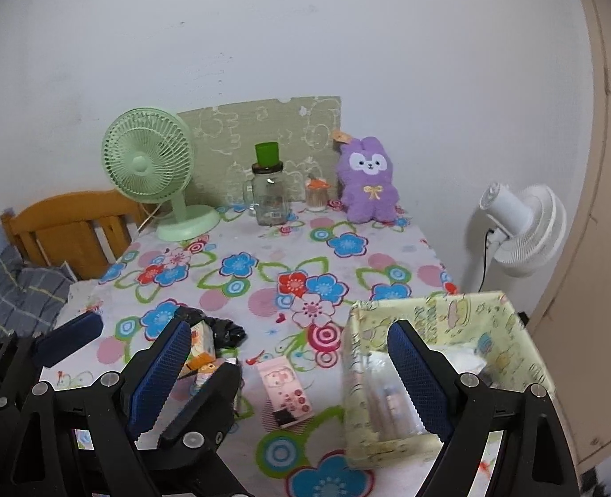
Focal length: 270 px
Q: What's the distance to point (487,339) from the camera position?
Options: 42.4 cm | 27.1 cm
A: 27.1 cm
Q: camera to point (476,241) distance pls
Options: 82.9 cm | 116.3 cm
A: 82.9 cm
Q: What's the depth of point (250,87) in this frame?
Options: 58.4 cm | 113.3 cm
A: 58.4 cm
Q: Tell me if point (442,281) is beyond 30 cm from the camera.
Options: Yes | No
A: Yes
